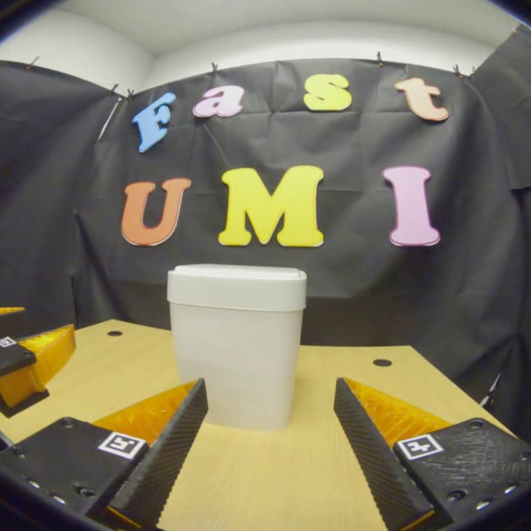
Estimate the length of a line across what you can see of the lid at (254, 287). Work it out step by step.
True size ≈ 19.0 cm
Edges: (168, 284), (305, 290)
Size in the image = √((305 − 168)² + (290 − 284)²) = 137 px
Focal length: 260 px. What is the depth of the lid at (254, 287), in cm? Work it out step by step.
Depth = focal length × true size ÷ size in the image = 260 × 19.0 ÷ 137 = 36.1 cm
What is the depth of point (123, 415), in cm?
8.8
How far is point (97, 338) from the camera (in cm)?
70.8
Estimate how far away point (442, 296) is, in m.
0.72
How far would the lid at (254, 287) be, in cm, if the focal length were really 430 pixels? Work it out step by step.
Depth = focal length × true size ÷ size in the image = 430 × 19.0 ÷ 137 = 59.6 cm
